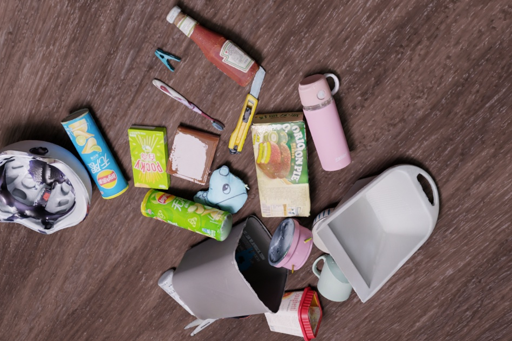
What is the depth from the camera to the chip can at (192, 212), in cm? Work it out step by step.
Opposite edges: (143, 199), (231, 229)
Real size parallel to the image plane ~ 22.2 cm
Size in pixels = sqrt((231 - 143)**2 + (229 - 199)**2) = 93 px
Focal length ~ 500 px
Depth = focal length * real size / size in pixels = 500 * 22.2 / 93 = 119.4 cm
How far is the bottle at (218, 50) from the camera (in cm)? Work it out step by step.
Opposite edges: (170, 10), (253, 77)
Real size parallel to the image plane ~ 21.3 cm
Size in pixels = sqrt((253 - 170)**2 + (77 - 10)**2) = 107 px
Depth = focal length * real size / size in pixels = 500 * 21.3 / 107 = 99.5 cm
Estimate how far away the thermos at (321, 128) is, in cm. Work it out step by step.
Opposite edges: (316, 73), (331, 171)
Real size parallel to the image plane ~ 20.5 cm
Size in pixels = sqrt((331 - 316)**2 + (171 - 73)**2) = 99 px
Depth = focal length * real size / size in pixels = 500 * 20.5 / 99 = 103.5 cm
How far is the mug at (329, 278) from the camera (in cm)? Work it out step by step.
Opposite edges: (317, 258), (346, 300)
Real size parallel to the image plane ~ 12.8 cm
Size in pixels = sqrt((346 - 317)**2 + (300 - 258)**2) = 51 px
Depth = focal length * real size / size in pixels = 500 * 12.8 / 51 = 125.5 cm
